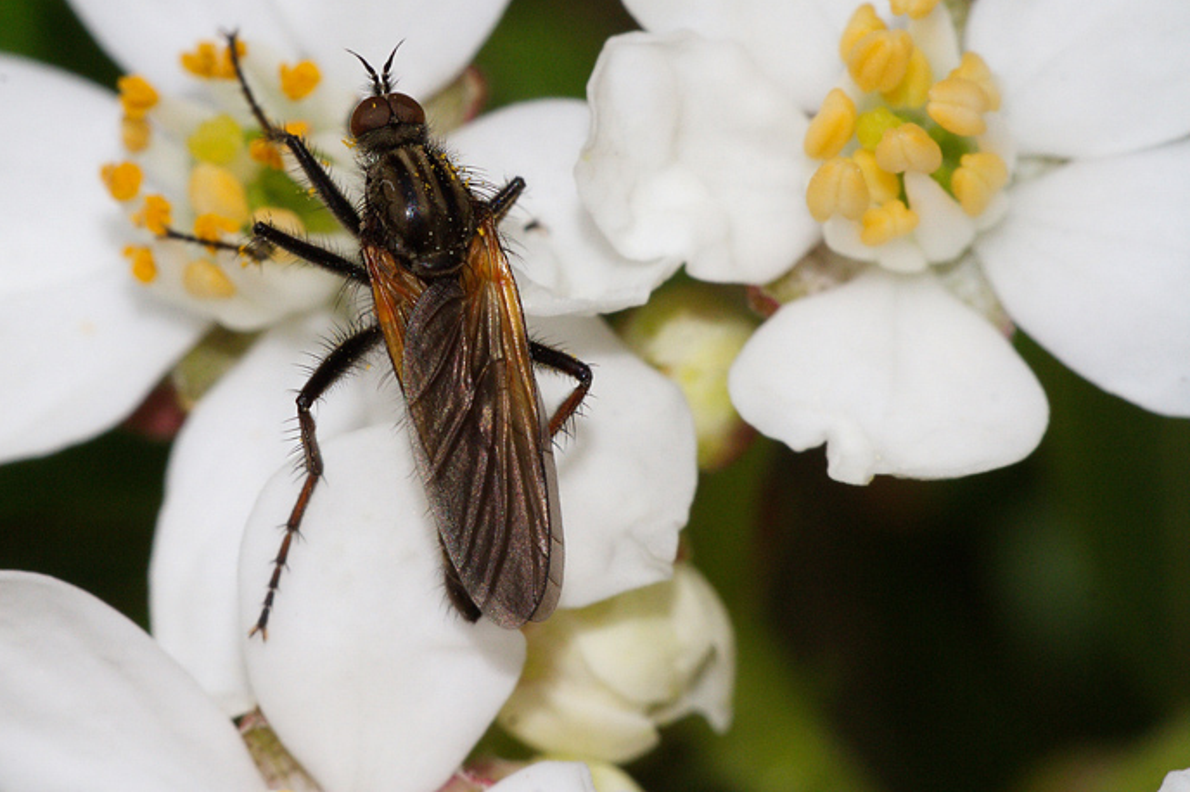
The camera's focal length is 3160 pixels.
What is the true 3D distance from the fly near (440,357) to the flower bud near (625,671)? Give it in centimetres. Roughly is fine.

1

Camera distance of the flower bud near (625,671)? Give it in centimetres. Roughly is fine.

8

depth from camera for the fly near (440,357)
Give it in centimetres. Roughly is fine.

8

